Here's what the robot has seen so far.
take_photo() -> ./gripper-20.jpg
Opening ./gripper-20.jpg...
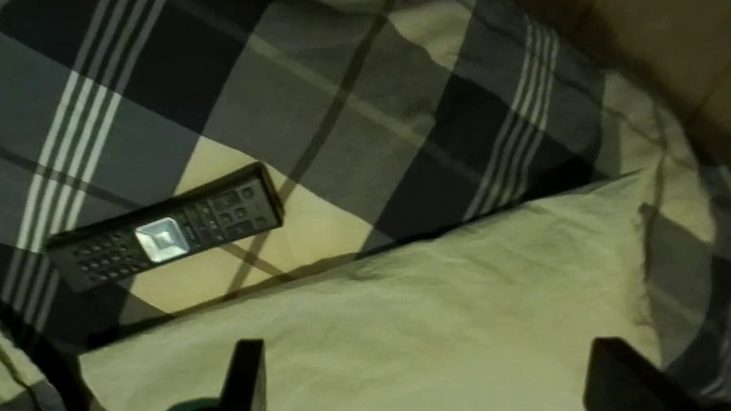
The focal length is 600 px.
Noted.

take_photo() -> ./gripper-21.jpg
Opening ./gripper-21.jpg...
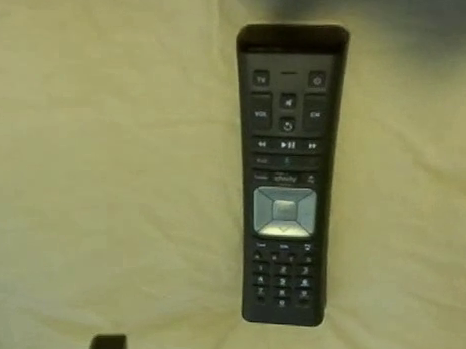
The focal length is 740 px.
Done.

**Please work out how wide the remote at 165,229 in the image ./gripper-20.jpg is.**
1.8 inches

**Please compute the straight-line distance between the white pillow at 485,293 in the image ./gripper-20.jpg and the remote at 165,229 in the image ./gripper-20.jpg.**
10.0 inches

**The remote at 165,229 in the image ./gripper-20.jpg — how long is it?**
7.4 inches

